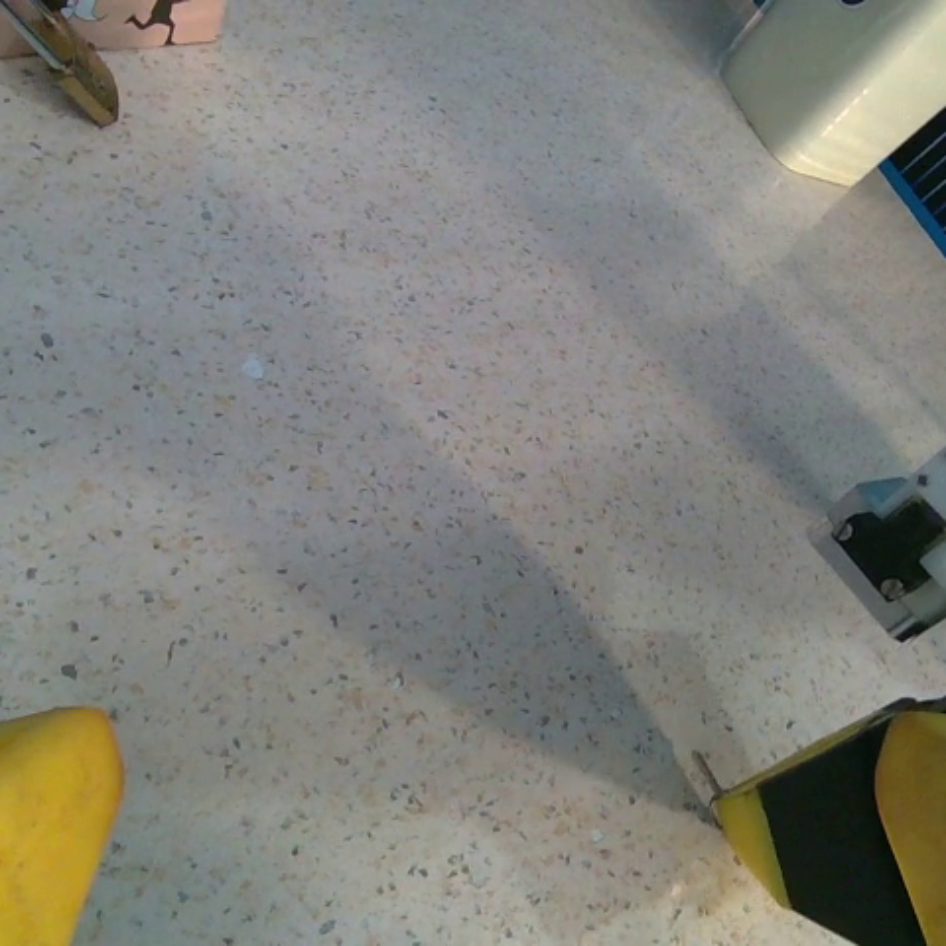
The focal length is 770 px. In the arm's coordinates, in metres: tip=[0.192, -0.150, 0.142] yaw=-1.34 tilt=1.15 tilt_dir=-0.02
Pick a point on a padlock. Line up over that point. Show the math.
Padlock: pixel (73, 71)
Spot straight below the gripper: (238, 878)
Error right in the picture: about -0.113 m
Error up in the picture: about 0.241 m
Picture right, in the arm's axes = (cos(yaw), sin(yaw)) = (cos(-1.34), sin(-1.34)) = (0.229, -0.973)
Picture up, in the arm's axes = (-sin(yaw), cos(yaw)) = (0.973, 0.229)
Move = error right * picture right + error up * picture up = -0.113 * (0.229, -0.973) + 0.241 * (0.973, 0.229) = (0.209, 0.165) m
Goal = tip + move = (0.192, -0.150) + (0.209, 0.165) = (0.401, 0.015) m
Length of the move = sqrt(0.209^2 + 0.165^2) = 0.266 m
Lined up to begin with (within 0.02 m)? 0.266 >= 0.02, so no
